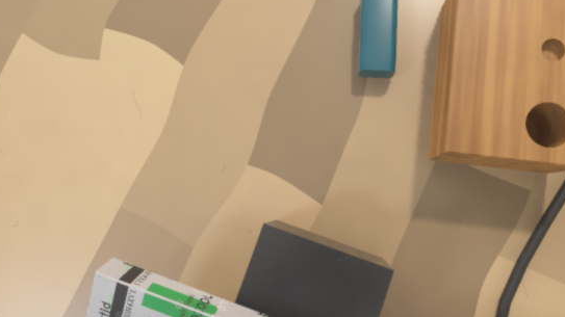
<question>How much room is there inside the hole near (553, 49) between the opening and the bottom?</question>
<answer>0.2 inches</answer>
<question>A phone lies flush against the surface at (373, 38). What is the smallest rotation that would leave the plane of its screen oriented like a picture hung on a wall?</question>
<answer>90 degrees</answer>
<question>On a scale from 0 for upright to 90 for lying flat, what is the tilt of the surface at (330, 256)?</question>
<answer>90 degrees</answer>
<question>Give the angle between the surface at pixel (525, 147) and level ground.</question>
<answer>0 degrees</answer>
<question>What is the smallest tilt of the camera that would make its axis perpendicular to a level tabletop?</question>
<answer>8 degrees</answer>
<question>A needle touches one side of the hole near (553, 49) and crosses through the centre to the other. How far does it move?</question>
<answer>0.4 inches</answer>
